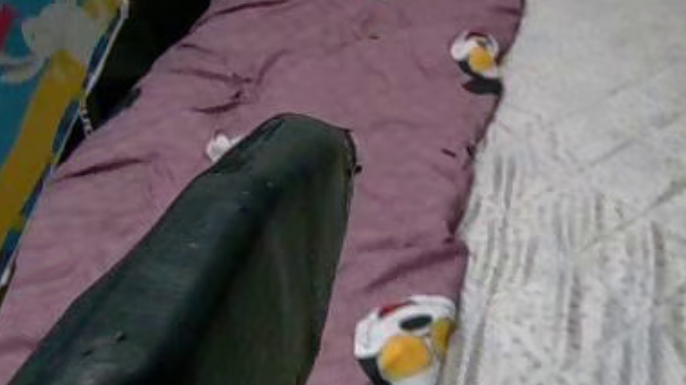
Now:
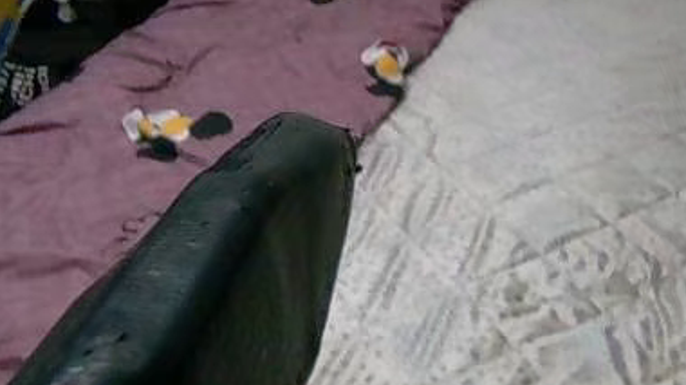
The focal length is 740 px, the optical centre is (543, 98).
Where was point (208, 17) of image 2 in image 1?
[261, 19]
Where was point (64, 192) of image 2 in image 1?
hidden
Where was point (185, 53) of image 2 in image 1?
[250, 63]
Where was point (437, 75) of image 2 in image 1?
[529, 63]
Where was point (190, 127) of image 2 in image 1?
hidden
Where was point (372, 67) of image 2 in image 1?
[465, 62]
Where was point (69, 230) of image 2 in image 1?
hidden
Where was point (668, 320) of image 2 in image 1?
out of view
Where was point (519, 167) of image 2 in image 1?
[659, 163]
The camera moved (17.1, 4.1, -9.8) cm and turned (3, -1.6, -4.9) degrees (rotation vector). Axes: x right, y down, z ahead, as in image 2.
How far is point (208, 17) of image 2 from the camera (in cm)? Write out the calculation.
In image 1: (261, 19)
Lens distortion: small
With the camera's turn undone = (261, 19) rotated by (-3, 1.6, 4.9) degrees = (292, 36)
Parallax in x = 292 - 208 = 84 px
Pixels from centre = 292 - 543 = -251 px
Depth = (focal length * move right - pixels from centre * move ahead) / parallax = (740 * 17.1 - (-251) * (-9.8)) / 84 = (12654 - 2459.8) / 84 = 10194.2 / 84 = 121.4 cm
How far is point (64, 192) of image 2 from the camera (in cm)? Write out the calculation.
In image 1: hidden, so can't triangulate
Estimated depth: about 80.6 cm
